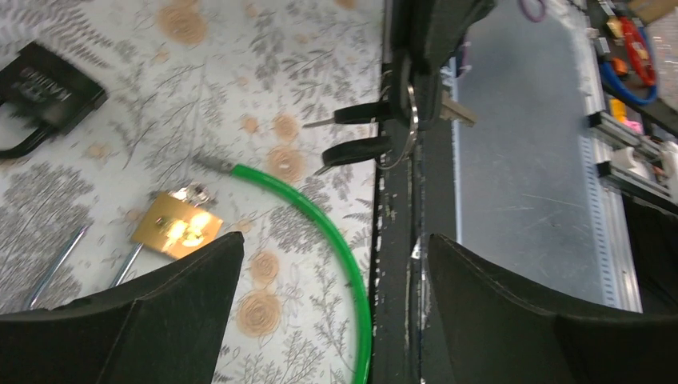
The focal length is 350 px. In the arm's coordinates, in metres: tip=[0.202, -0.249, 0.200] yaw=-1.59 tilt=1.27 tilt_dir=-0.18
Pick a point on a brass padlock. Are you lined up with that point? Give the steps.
Brass padlock: pixel (177, 228)
Going straight down, the gripper lands at: (241, 281)
Gap right in the picture ≈ -0.060 m
Gap up in the picture ≈ 0.036 m
Picture right, in the arm's axes = (cos(yaw), sin(yaw)) = (cos(-1.59), sin(-1.59)) = (-0.019, -1.000)
Picture up, in the arm's axes = (-sin(yaw), cos(yaw)) = (1.000, -0.019)
Move = gap right · picture right + gap up · picture up = -0.060 · (-0.019, -1.000) + 0.036 · (1.000, -0.019) = (0.037, 0.059) m
Goal = tip + move = (0.202, -0.249) + (0.037, 0.059) = (0.239, -0.190) m
Length of the move = √(0.037² + 0.059²) = 0.070 m
Lined up (within 0.02 m)? 0.070 ≥ 0.02, so no
